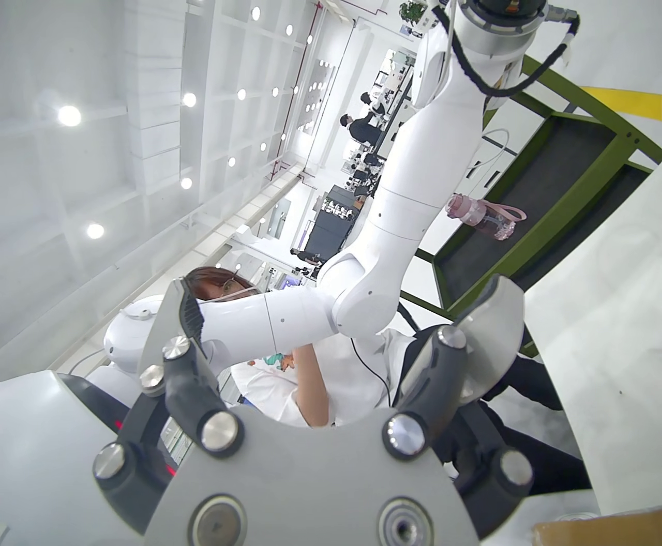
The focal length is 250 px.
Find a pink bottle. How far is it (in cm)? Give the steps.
Location: (493, 218)
Endpoints: (477, 229), (490, 202)
Apparent size = √((490 − 477)² + (229 − 202)²) = 30 px
True size ≈ 8.7 cm
Depth = focal length × true size / apparent size = 250 × 8.7 / 30 = 72.5 cm
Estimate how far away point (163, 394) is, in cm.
7.6
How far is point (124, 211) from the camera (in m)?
3.99
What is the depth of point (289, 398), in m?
0.65
